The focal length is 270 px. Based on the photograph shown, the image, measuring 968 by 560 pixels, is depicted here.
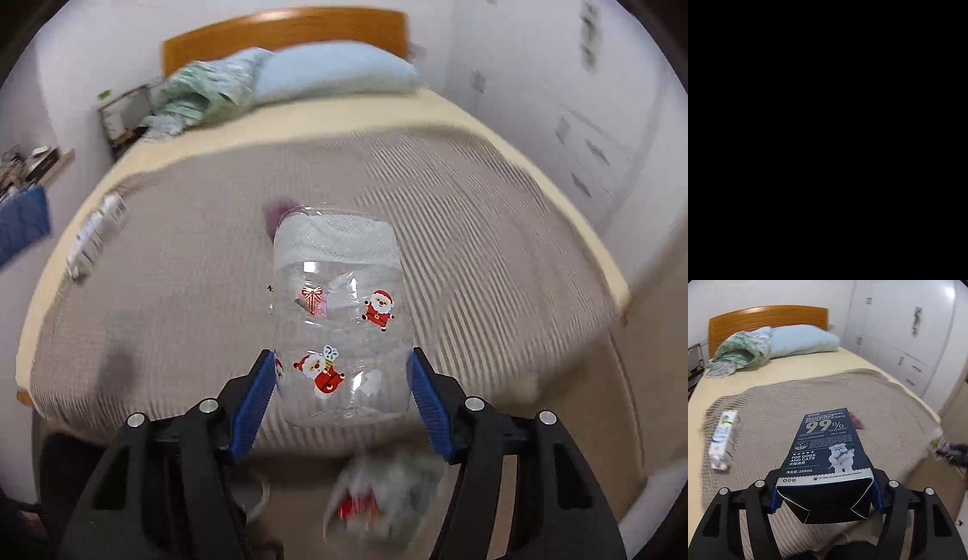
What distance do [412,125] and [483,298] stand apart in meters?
0.688

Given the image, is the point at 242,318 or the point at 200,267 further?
the point at 200,267

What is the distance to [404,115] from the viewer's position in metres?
0.884

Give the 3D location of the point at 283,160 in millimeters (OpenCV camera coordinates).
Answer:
(-156, -336, 640)

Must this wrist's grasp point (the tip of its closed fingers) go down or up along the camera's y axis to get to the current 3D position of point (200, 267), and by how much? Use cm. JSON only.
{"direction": "up", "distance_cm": 6.7}

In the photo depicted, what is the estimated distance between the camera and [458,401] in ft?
0.250

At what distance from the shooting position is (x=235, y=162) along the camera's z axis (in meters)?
0.644

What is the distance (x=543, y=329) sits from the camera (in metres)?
0.339

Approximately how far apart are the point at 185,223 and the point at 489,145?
0.911m

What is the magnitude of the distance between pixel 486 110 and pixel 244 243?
180.9cm

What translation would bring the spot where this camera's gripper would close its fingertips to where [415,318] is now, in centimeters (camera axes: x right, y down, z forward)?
(10.2, 1.0, 22.9)

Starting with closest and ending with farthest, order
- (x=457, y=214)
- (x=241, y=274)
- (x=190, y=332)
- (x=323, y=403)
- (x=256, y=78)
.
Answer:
1. (x=323, y=403)
2. (x=190, y=332)
3. (x=241, y=274)
4. (x=457, y=214)
5. (x=256, y=78)

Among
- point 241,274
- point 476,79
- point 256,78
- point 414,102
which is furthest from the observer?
point 476,79

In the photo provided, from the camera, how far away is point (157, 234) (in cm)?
46.1

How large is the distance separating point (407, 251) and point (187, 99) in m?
1.171

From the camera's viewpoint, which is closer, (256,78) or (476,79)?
(256,78)

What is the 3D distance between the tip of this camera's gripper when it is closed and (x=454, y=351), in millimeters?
257

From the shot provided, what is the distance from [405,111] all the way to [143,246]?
1.058 metres

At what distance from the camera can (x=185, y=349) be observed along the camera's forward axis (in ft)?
1.045

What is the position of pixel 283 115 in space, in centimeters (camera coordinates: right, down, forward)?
(-24.1, -70.3, 91.3)

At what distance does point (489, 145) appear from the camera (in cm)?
69.2

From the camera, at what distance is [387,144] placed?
2.278ft

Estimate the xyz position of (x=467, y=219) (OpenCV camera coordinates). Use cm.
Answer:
(26.3, -14.0, 49.5)

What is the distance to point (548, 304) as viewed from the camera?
0.364 metres

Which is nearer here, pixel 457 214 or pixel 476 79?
pixel 457 214

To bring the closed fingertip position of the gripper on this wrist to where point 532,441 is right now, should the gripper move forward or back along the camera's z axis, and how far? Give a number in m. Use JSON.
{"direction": "back", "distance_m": 0.078}

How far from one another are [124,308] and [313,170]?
0.515 m
